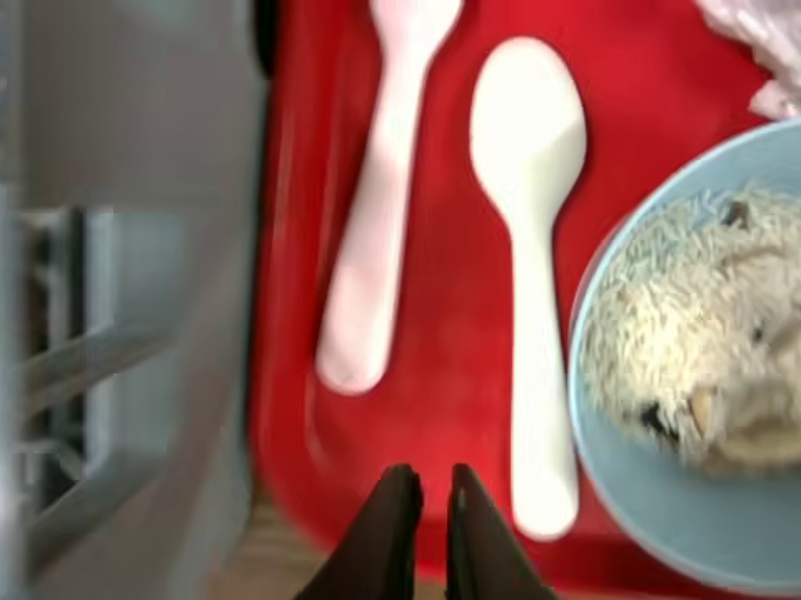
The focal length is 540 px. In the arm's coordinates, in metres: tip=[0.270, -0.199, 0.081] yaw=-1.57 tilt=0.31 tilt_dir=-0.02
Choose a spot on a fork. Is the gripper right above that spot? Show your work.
Fork: at (381, 200)
Where the gripper would land: (431, 365)
Offset right in the image ≈ -0.016 m
Offset up in the image ≈ 0.053 m
Image right, in the arm's axes = (cos(yaw), sin(yaw)) = (cos(-1.57), sin(-1.57)) = (0.001, -1.000)
Image up, in the arm's axes = (-sin(yaw), cos(yaw)) = (1.000, 0.001)
Move = offset right * image right + offset up * image up = -0.016 * (0.001, -1.000) + 0.053 * (1.000, 0.001) = (0.053, 0.016) m
New position = tip + move = (0.270, -0.199) + (0.053, 0.016) = (0.323, -0.183) m
Distance to move = sqrt(0.053^2 + 0.016^2) = 0.055 m
Lined up (within 0.02 m)? 0.055 >= 0.02, so no
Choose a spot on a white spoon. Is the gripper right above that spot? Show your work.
White spoon: at (533, 250)
Where the gripper would land: (431, 365)
Offset right in the image ≈ 0.031 m
Offset up in the image ≈ 0.038 m
Image right, in the arm's axes = (cos(yaw), sin(yaw)) = (cos(-1.57), sin(-1.57)) = (0.001, -1.000)
Image up, in the arm's axes = (-sin(yaw), cos(yaw)) = (1.000, 0.001)
Move = offset right * image right + offset up * image up = 0.031 * (0.001, -1.000) + 0.038 * (1.000, 0.001) = (0.038, -0.031) m
New position = tip + move = (0.270, -0.199) + (0.038, -0.031) = (0.308, -0.230) m
Distance to move = sqrt(0.038^2 + (-0.031)^2) = 0.049 m
Lined up (within 0.02 m)? 0.049 >= 0.02, so no
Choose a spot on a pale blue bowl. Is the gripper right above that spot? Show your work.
Pale blue bowl: at (768, 334)
Where the gripper would land: (431, 365)
Offset right in the image ≈ 0.099 m
Offset up in the image ≈ 0.014 m
Image right, in the arm's axes = (cos(yaw), sin(yaw)) = (cos(-1.57), sin(-1.57)) = (0.001, -1.000)
Image up, in the arm's axes = (-sin(yaw), cos(yaw)) = (1.000, 0.001)
Move = offset right * image right + offset up * image up = 0.099 * (0.001, -1.000) + 0.014 * (1.000, 0.001) = (0.014, -0.099) m
New position = tip + move = (0.270, -0.199) + (0.014, -0.099) = (0.284, -0.298) m
Distance to move = sqrt(0.014^2 + (-0.099)^2) = 0.100 m
Lined up (within 0.02 m)? 0.100 >= 0.02, so no
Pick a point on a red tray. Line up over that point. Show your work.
Red tray: at (451, 100)
Where the gripper would land: (431, 365)
Offset right in the image ≈ 0.005 m
Offset up in the image ≈ 0.083 m
Image right, in the arm's axes = (cos(yaw), sin(yaw)) = (cos(-1.57), sin(-1.57)) = (0.001, -1.000)
Image up, in the arm's axes = (-sin(yaw), cos(yaw)) = (1.000, 0.001)
Move = offset right * image right + offset up * image up = 0.005 * (0.001, -1.000) + 0.083 * (1.000, 0.001) = (0.083, -0.005) m
New position = tip + move = (0.270, -0.199) + (0.083, -0.005) = (0.353, -0.204) m
Distance to move = sqrt(0.083^2 + (-0.005)^2) = 0.083 m
Lined up already (within 0.02 m)? 0.083 >= 0.02, so no
